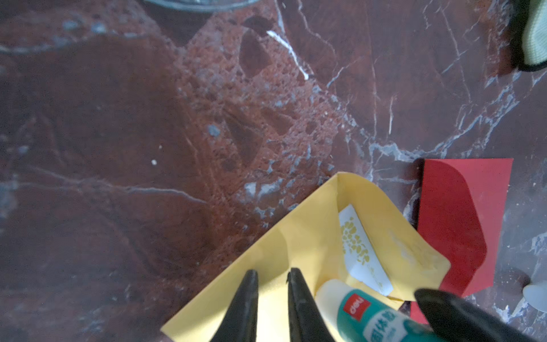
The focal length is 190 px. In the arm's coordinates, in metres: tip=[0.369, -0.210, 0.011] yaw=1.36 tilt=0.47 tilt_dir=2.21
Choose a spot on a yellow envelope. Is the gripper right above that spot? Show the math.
Yellow envelope: at (311, 245)
Spot straight below the gripper: (269, 273)
Offset right in the image: about 0.023 m
Offset up in the image: about 0.011 m
Image right, in the arm's axes = (cos(yaw), sin(yaw)) = (cos(1.36), sin(1.36)) = (0.209, 0.978)
Image up, in the arm's axes = (-sin(yaw), cos(yaw)) = (-0.978, 0.209)
Move = offset right * image right + offset up * image up = 0.023 * (0.209, 0.978) + 0.011 * (-0.978, 0.209) = (-0.006, 0.025) m
Goal = tip + move = (0.369, -0.210) + (-0.006, 0.025) = (0.363, -0.185) m
Distance to move = sqrt((-0.006)^2 + 0.025^2) = 0.026 m
Lined up (within 0.02 m)? 0.026 >= 0.02, so no
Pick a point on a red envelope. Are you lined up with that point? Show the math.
Red envelope: at (462, 218)
Spot straight below the gripper: (269, 273)
Offset right in the image: about 0.122 m
Offset up in the image: about 0.019 m
Image right, in the arm's axes = (cos(yaw), sin(yaw)) = (cos(1.36), sin(1.36)) = (0.209, 0.978)
Image up, in the arm's axes = (-sin(yaw), cos(yaw)) = (-0.978, 0.209)
Move = offset right * image right + offset up * image up = 0.122 * (0.209, 0.978) + 0.019 * (-0.978, 0.209) = (0.007, 0.123) m
Goal = tip + move = (0.369, -0.210) + (0.007, 0.123) = (0.376, -0.087) m
Distance to move = sqrt(0.007^2 + 0.123^2) = 0.123 m
Lined up (within 0.02 m)? 0.123 >= 0.02, so no
